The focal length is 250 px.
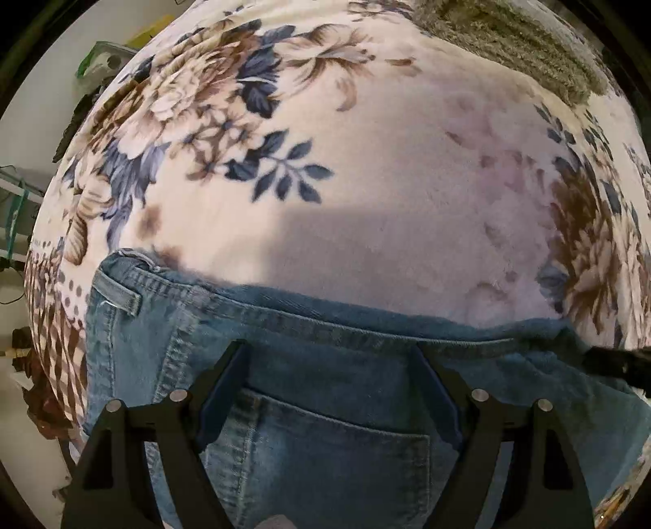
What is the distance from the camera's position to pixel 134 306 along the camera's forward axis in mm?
118

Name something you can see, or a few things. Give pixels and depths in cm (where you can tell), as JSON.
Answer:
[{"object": "back pocket", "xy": [338, 448], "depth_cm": 9.8}, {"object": "plush floral blanket", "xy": [366, 195], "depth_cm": 13.4}, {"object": "grey shaggy throw", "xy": [509, 45]}]

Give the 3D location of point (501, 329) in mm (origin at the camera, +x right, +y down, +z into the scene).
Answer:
(98, 33, 114)

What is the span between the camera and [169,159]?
0.15 metres

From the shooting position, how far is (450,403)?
6.8cm

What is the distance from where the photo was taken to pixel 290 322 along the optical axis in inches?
4.58

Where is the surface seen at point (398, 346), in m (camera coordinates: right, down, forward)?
(0.032, 0.036, 0.112)

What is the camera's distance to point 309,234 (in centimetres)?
13.2

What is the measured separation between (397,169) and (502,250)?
82mm

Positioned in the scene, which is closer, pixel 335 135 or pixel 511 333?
pixel 511 333

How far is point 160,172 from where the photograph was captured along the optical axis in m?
0.15

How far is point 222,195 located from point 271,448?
0.487 ft

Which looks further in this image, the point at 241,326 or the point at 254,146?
the point at 254,146

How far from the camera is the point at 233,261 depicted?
13.1 cm

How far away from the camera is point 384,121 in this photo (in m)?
0.14

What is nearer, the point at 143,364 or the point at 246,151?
the point at 143,364

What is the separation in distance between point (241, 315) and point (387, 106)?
0.17m

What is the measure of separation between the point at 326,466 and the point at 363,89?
0.787 feet
